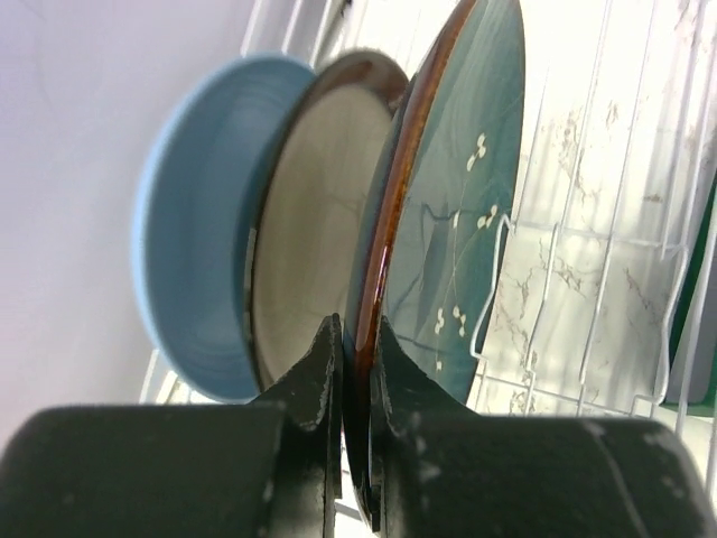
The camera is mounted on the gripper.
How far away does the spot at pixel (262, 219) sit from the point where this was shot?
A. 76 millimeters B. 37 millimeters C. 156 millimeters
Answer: C
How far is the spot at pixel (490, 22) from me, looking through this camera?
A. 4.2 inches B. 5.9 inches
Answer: B
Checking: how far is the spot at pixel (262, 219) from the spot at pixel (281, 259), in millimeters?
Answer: 25 millimeters
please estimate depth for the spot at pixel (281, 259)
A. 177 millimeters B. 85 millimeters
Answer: A
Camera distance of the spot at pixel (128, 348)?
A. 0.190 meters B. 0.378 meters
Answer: B
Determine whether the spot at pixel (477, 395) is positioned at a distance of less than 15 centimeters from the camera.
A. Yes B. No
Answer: B
